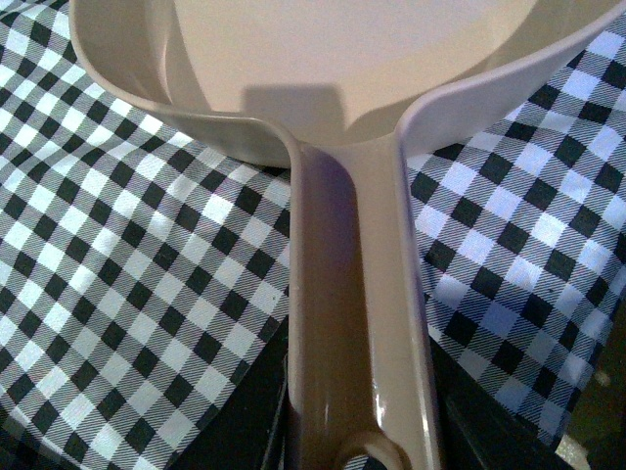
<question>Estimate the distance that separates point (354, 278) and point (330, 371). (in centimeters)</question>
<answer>Estimated: 2.3 centimeters.</answer>
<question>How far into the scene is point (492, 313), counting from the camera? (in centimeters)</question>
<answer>Depth: 14.8 centimeters.</answer>
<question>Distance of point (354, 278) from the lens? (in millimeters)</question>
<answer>Estimated at 96 millimeters.</answer>
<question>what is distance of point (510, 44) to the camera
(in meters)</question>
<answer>About 0.155 meters from the camera.</answer>
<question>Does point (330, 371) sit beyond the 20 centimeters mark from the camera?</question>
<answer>No.</answer>
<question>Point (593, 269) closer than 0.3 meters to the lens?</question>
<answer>Yes.</answer>
